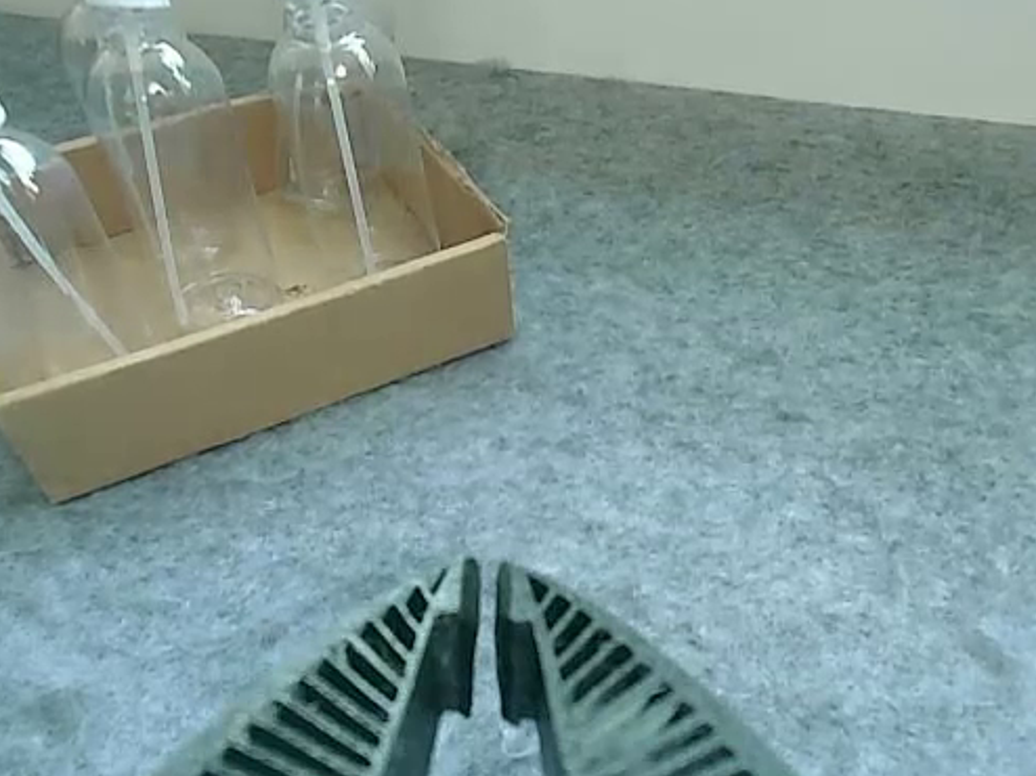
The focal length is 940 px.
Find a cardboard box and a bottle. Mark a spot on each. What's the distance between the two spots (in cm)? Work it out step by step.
Cardboard box: at (108, 422), depth ≈ 26.5 cm
Bottle: at (158, 108), depth ≈ 28.3 cm
Difference across the image ≈ 9.4 cm
Depth difference = 28.3 - 26.5 = 1.8 cm
Distance = √(difference across the image² + depth difference²) = √(9.4² + 1.8²) = 9.6 cm
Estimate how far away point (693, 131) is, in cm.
41.6
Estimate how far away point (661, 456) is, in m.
0.27
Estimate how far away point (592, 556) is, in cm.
24.8
